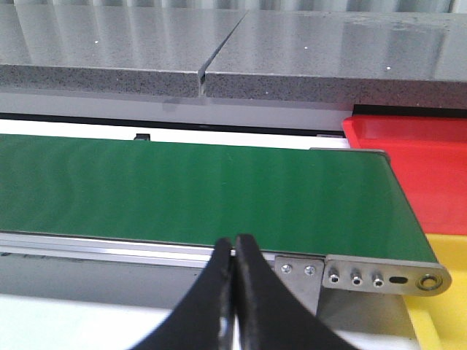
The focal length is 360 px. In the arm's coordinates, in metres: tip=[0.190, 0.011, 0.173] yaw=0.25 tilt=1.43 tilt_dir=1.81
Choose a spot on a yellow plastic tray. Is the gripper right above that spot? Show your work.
Yellow plastic tray: pixel (438, 316)
Spot straight below the gripper: below the picture
Error right in the picture: about 0.163 m
Error up in the picture: about 0.109 m
Picture right, in the arm's axes = (cos(yaw), sin(yaw)) = (cos(0.25), sin(0.25)) = (0.969, 0.247)
Picture up, in the arm's axes = (-sin(yaw), cos(yaw)) = (-0.247, 0.969)
Move = error right * picture right + error up * picture up = 0.163 * (0.969, 0.247) + 0.109 * (-0.247, 0.969) = (0.131, 0.146) m
New position = tip + move = (0.190, 0.011) + (0.131, 0.146) = (0.321, 0.157) m
Distance to move = sqrt(0.131^2 + 0.146^2) = 0.196 m
Lined up (within 0.02 m)? 0.196 >= 0.02, so no
